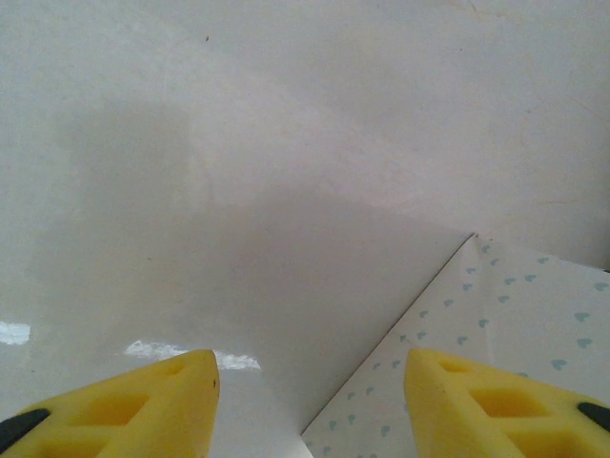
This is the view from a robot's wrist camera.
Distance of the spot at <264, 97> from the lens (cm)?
about 11.6 centimetres
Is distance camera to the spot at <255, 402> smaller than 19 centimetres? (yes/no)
yes
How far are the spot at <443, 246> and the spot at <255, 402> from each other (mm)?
about 96 millimetres
